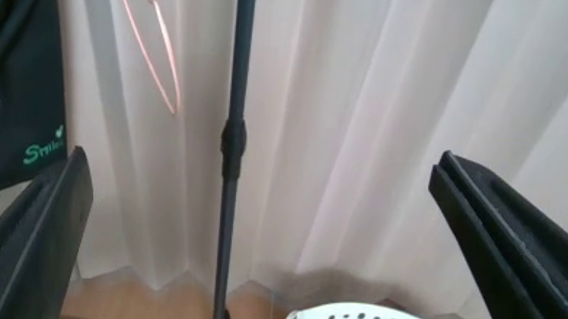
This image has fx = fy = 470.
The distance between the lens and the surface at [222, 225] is 28.7 inches.
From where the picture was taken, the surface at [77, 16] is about 31.7 inches away.
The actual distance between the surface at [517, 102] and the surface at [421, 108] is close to 6.1 inches.
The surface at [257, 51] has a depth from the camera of 32.2 inches.
